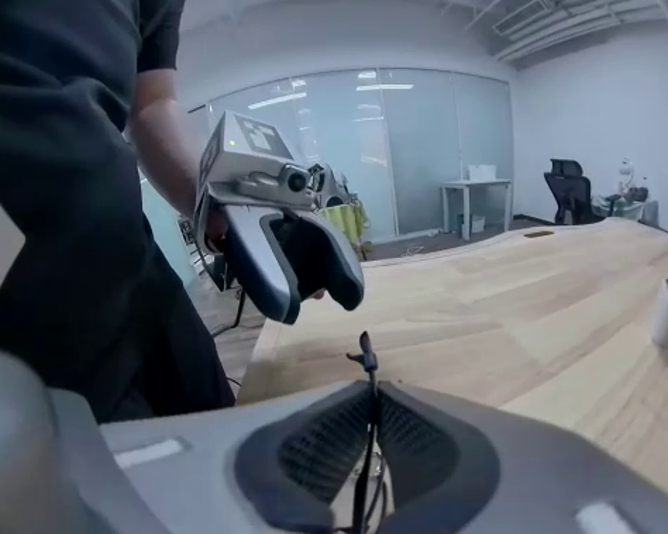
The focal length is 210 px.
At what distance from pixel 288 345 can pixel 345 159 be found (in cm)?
307.1

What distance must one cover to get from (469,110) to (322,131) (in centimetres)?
238.2

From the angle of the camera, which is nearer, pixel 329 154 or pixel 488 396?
pixel 488 396

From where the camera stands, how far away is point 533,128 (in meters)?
2.194

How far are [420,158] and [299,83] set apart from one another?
205.2cm

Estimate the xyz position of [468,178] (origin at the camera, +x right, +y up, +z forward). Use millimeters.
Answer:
(2167, 1514, 2929)

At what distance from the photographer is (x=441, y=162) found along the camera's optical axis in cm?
286.6

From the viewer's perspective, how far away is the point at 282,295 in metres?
0.118

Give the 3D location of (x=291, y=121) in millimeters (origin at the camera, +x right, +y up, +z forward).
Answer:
(-651, 2001, 2670)

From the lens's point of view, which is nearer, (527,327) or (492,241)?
(527,327)

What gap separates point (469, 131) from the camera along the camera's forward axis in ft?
8.726

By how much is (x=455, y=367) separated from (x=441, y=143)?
3609 millimetres

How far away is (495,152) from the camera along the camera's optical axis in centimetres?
275.7

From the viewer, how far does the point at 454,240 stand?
2837 mm

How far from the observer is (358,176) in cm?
295.8

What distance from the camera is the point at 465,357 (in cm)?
18.9

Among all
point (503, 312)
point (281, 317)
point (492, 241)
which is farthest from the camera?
point (492, 241)

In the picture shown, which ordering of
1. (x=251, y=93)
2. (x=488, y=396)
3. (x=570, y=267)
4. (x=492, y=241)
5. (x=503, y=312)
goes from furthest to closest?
(x=251, y=93)
(x=492, y=241)
(x=570, y=267)
(x=503, y=312)
(x=488, y=396)

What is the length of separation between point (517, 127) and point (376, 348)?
460.5 cm

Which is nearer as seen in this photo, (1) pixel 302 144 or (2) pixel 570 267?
(2) pixel 570 267

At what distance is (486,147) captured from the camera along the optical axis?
273.7 centimetres

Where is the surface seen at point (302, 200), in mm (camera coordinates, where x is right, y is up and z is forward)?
(-31, 63, 201)

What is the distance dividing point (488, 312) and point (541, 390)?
0.134 meters
